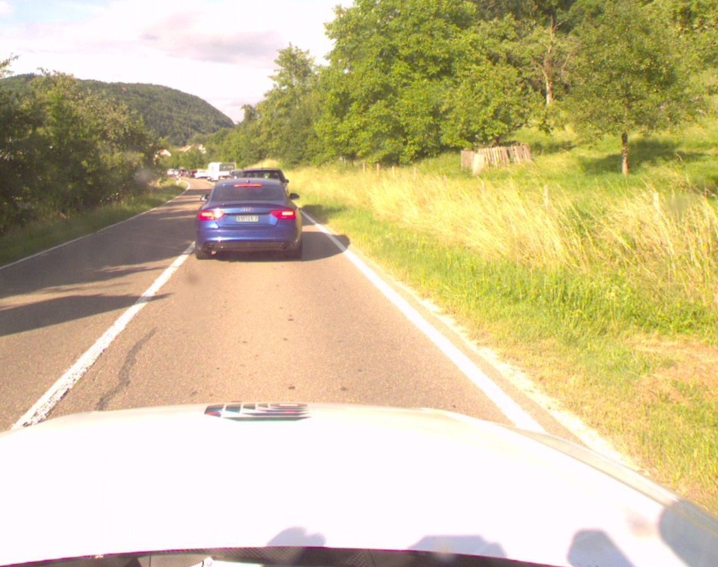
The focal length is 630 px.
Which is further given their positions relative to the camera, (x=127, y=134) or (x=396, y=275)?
(x=127, y=134)

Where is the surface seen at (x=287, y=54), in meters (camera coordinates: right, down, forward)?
(-7.76, -24.14, 64.65)

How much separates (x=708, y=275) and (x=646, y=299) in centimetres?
67

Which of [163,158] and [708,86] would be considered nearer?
[708,86]

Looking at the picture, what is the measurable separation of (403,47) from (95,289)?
101 feet

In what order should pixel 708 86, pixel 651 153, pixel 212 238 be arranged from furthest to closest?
pixel 651 153
pixel 708 86
pixel 212 238

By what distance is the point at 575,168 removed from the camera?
22610 millimetres

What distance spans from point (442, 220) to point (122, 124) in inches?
1090

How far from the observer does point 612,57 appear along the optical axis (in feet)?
63.9

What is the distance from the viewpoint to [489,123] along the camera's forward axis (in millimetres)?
26629

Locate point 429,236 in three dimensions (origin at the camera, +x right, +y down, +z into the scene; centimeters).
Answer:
(117, -87, 1176)

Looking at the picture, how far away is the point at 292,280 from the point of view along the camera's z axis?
8.62 meters

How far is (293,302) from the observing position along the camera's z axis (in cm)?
723

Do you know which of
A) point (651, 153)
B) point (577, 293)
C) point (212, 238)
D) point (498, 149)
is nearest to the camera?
point (577, 293)

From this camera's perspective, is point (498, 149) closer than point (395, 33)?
Yes

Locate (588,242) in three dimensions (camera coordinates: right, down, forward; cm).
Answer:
(285, -58, 884)

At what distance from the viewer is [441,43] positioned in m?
33.6

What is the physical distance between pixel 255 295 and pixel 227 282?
1.04m

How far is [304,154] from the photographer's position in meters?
59.3

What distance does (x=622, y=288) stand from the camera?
718cm

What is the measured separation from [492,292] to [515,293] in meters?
0.33

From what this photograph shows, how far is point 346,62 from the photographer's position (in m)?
34.4

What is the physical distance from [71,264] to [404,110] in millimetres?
26108
